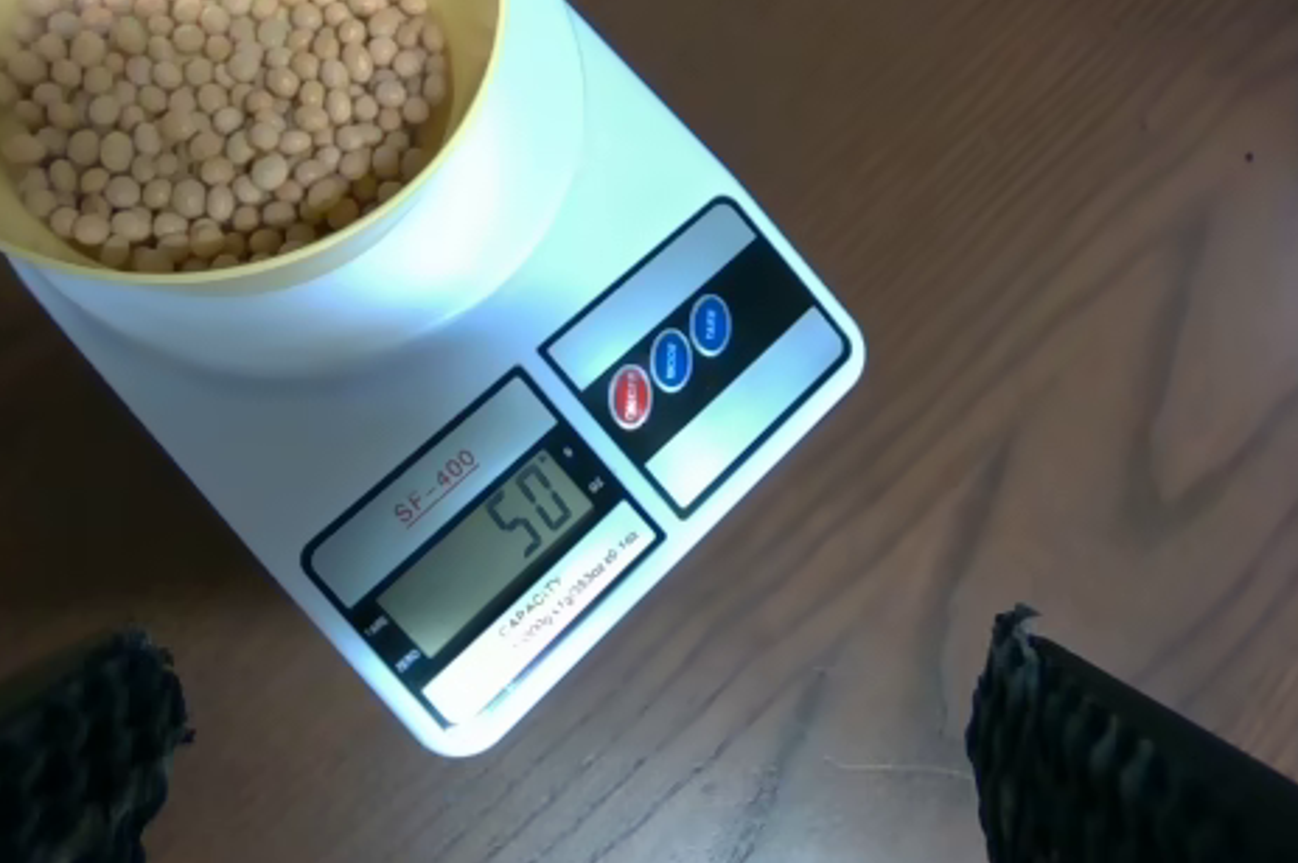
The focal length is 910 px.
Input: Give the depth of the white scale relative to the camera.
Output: 22.1 centimeters
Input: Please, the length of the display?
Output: 5.1 centimeters
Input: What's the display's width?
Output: 1.8 centimeters
